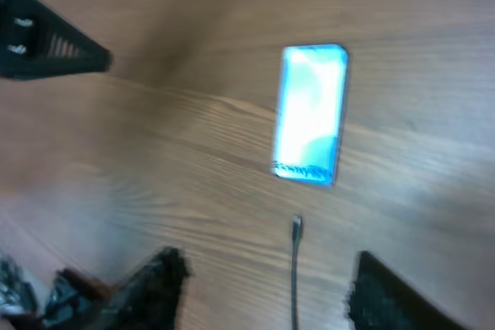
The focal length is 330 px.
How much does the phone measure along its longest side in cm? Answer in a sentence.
Tip to tip, the phone measures about 16 cm.

